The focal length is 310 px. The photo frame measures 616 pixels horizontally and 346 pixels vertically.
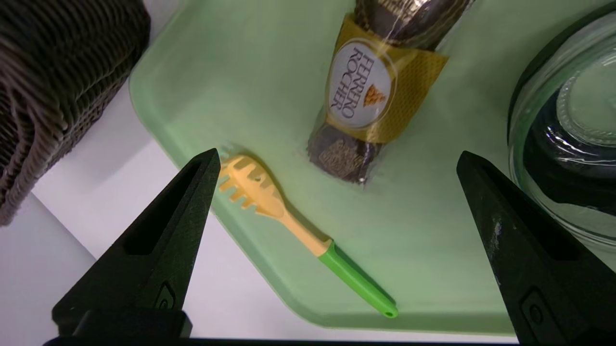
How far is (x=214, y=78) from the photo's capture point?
206mm

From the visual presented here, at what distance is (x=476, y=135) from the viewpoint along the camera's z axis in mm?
150

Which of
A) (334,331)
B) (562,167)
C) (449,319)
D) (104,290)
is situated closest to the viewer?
(104,290)

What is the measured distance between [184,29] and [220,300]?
328mm

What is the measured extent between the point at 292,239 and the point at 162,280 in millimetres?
189

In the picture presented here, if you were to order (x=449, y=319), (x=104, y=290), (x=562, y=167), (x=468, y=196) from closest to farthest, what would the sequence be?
(x=104, y=290), (x=468, y=196), (x=562, y=167), (x=449, y=319)

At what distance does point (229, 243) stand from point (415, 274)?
0.595 ft

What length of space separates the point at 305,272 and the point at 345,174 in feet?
0.48

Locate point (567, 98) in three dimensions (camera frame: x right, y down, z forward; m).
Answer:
(0.105, -0.031, 0.127)

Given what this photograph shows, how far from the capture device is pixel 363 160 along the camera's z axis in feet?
0.49

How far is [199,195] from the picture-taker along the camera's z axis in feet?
0.33

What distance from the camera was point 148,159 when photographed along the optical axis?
0.980 ft

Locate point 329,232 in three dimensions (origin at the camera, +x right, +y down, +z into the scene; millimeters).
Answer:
(14, 43, 234)

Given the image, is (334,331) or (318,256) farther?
(334,331)

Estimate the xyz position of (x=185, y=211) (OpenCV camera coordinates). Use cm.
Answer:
(-3.5, 1.0, 8.7)

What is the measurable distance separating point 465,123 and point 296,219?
13.1cm

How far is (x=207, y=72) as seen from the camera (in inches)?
8.14

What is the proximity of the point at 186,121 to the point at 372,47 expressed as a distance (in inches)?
6.81

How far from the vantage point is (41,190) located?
492mm

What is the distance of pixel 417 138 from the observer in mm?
165

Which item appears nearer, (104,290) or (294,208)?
(104,290)

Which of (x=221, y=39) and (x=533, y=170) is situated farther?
(x=221, y=39)

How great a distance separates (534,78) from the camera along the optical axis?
5.04 inches
